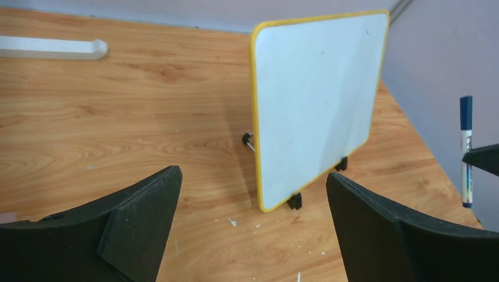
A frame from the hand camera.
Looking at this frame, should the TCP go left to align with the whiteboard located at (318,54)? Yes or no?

no

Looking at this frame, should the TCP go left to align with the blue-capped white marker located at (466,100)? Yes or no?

no

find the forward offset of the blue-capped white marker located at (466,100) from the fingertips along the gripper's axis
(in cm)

15.5 cm

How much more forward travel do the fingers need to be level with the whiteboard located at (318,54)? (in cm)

25.2 cm

